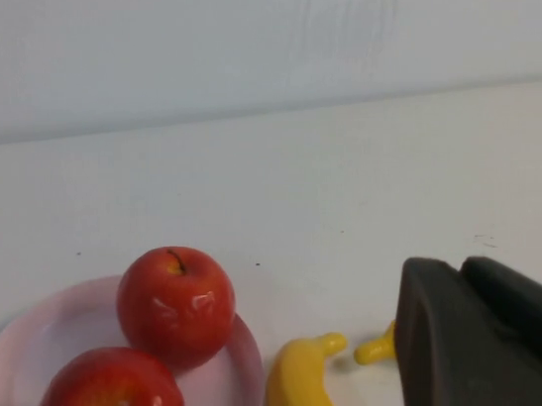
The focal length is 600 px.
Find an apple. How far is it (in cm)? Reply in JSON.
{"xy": [175, 292], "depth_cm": 36.9}
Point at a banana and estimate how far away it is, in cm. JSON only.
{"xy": [296, 375], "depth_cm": 36.3}
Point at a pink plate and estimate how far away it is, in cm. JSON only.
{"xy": [71, 322], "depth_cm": 44.7}
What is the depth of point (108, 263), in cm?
50.7
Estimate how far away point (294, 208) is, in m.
0.571
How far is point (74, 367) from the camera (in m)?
0.319
